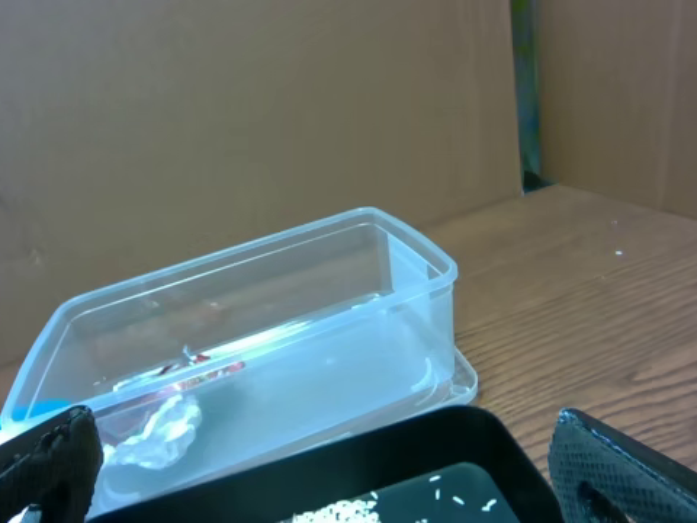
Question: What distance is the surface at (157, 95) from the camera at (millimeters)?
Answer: The camera is 519mm from the surface at (157, 95).

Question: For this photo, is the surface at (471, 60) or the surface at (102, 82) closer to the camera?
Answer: The surface at (102, 82) sits closer.

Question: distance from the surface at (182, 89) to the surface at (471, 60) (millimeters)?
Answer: They're about 377mm apart.

